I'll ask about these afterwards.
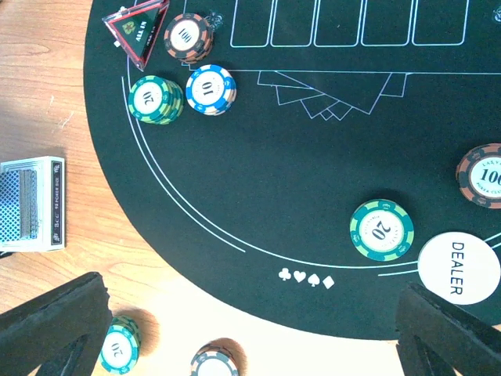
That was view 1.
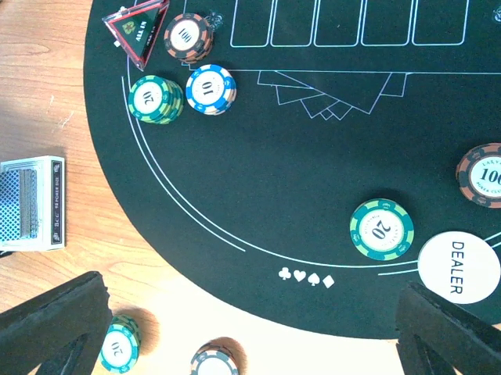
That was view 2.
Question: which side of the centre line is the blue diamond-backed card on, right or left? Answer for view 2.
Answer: Left.

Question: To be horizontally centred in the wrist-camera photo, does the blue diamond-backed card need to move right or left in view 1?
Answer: Right.

